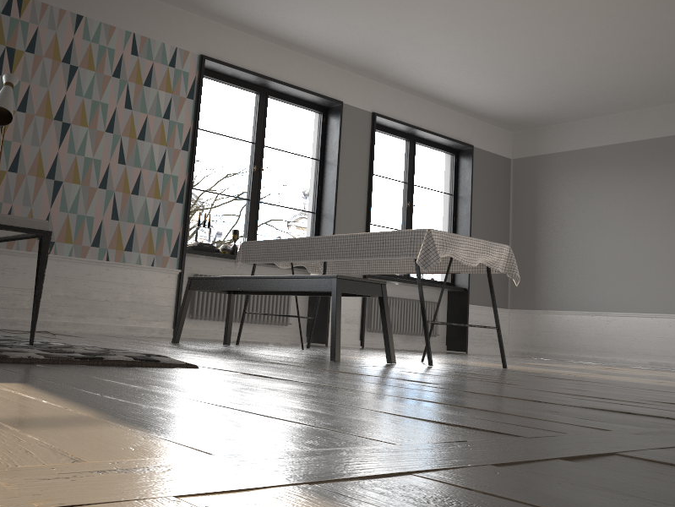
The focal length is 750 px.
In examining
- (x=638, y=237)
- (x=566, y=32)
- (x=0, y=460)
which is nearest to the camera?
(x=0, y=460)

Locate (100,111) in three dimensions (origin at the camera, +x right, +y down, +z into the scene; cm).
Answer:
(-201, -120, 618)

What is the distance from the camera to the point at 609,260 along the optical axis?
29.7 ft

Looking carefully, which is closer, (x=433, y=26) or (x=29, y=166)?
(x=29, y=166)

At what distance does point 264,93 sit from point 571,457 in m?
6.87

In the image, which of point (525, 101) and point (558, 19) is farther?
point (525, 101)

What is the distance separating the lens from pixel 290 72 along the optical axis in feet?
25.0

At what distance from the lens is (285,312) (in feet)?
25.3

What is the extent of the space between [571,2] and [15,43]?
456 centimetres

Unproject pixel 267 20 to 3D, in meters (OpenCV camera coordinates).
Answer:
(-0.66, -2.20, 6.90)

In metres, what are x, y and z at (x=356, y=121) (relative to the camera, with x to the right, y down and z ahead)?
(0.22, -1.47, 8.25)

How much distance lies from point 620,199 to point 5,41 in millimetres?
6941

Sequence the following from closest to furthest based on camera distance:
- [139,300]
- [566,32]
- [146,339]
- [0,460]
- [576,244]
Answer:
[0,460] < [146,339] < [139,300] < [566,32] < [576,244]

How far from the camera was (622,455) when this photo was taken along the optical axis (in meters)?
1.21

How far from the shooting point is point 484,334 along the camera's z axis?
964cm

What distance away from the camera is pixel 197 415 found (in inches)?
51.1

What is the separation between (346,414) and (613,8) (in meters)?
5.82

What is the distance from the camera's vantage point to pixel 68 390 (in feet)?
5.04

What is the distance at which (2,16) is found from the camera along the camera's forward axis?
564 centimetres

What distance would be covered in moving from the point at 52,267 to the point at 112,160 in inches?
40.6

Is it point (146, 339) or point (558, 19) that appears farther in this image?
point (558, 19)

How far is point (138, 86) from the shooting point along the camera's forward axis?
21.1 feet

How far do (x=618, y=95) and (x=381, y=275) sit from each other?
3.38 metres
